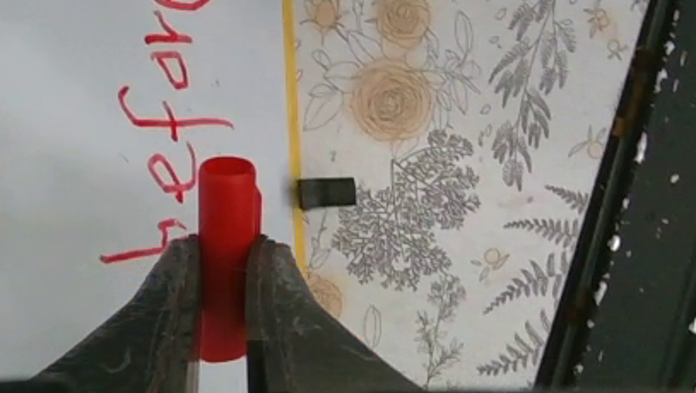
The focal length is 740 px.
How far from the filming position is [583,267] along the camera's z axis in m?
0.383

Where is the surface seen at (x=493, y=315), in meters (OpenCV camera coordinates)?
(0.069, 0.058, 0.376)

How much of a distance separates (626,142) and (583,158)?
0.074 feet

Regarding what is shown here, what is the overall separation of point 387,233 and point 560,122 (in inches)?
3.99

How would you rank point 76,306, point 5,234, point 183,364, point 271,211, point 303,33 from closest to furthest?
point 183,364 < point 5,234 < point 76,306 < point 271,211 < point 303,33

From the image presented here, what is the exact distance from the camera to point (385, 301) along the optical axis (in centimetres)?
36.8

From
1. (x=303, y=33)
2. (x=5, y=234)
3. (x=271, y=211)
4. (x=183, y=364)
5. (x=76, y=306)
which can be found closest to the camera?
(x=183, y=364)

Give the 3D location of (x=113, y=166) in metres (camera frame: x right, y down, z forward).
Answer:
(-0.082, -0.010, 0.248)

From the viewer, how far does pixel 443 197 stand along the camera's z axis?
1.216 feet

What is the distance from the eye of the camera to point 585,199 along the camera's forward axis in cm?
38.1

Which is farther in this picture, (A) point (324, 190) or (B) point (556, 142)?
(B) point (556, 142)

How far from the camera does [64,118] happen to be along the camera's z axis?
9.09 inches

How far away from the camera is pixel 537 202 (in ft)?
1.239

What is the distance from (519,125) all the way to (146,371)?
32.0 centimetres

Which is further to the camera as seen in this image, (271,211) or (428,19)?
(428,19)

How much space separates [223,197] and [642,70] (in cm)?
30.5

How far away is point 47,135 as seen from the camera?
8.86 inches

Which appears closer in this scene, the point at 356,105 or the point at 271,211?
the point at 271,211

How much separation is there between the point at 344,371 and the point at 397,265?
0.948ft

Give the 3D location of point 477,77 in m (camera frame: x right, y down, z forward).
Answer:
(0.062, -0.059, 0.371)

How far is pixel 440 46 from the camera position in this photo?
1.207 feet

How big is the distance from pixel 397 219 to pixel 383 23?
0.097 m

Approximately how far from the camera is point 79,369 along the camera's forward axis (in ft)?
0.249
